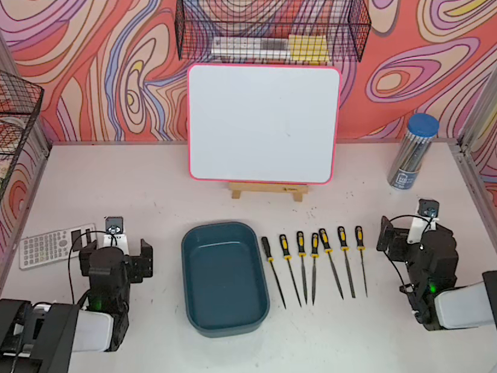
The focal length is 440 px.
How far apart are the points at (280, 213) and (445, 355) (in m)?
0.451
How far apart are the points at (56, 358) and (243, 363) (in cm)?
46.7
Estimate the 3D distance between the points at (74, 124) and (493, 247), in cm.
110.0
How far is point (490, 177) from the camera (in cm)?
117.8
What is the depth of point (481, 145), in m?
1.210
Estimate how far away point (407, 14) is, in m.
0.988
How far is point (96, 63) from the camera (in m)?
1.077
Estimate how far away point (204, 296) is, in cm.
92.8
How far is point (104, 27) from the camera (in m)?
1.001
